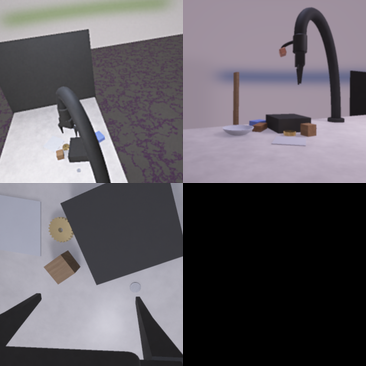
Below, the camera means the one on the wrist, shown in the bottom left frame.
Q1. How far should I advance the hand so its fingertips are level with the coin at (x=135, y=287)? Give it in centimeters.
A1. approximately 18.8 cm

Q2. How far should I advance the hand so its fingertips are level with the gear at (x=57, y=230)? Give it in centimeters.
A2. approximately 18.0 cm

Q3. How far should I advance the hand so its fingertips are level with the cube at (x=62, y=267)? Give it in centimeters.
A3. approximately 15.2 cm

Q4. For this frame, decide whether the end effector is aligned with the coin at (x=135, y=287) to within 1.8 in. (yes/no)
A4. no

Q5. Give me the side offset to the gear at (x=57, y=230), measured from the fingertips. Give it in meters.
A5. left: 0.087 m

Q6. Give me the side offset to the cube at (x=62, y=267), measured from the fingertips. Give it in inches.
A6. left: 3.0 in

